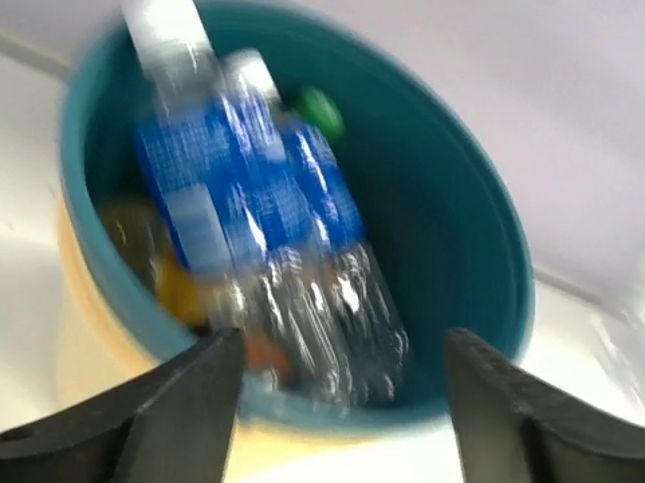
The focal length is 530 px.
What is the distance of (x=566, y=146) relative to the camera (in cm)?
62.9

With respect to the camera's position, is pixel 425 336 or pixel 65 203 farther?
pixel 425 336

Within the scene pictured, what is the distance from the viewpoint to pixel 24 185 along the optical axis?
19.12 inches

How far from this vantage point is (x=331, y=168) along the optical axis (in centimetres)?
29.9

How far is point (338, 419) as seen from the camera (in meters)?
0.19

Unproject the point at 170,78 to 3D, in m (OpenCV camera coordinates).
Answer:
(-0.066, -0.071, 0.242)

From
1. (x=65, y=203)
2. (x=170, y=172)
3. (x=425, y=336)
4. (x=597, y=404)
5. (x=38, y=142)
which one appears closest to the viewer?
(x=65, y=203)

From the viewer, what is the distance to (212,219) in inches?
9.26

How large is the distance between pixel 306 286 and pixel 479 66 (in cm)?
39.8

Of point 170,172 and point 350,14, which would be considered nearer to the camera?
point 170,172

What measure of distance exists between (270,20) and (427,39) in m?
0.27

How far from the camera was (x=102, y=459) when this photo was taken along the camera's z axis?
7.3 cm

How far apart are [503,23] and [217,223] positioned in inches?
16.27

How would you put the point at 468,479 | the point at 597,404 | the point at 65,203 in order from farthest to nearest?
the point at 597,404 > the point at 65,203 > the point at 468,479

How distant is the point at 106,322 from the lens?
0.661 feet

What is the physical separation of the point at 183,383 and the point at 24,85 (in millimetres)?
543

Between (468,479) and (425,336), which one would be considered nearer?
(468,479)

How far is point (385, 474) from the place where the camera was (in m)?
0.50

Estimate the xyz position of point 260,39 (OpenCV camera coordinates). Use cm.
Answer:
(-3.5, -11.8, 31.9)

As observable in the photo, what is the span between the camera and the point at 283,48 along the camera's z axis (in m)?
0.33

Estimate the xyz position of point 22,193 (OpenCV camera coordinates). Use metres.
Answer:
(-0.262, -0.041, 0.481)

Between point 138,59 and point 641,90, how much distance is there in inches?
21.16

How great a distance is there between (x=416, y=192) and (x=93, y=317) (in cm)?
22.1
